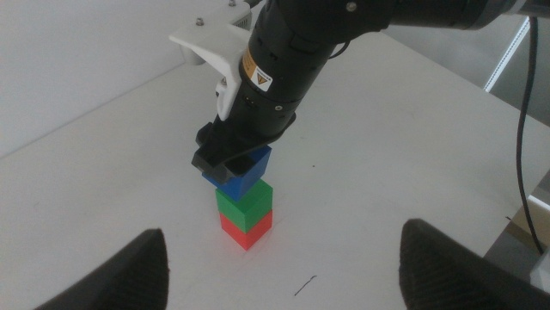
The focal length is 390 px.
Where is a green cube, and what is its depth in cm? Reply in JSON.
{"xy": [245, 211], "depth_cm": 45.1}
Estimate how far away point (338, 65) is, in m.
0.777
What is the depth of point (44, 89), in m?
0.589
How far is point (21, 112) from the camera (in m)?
0.583
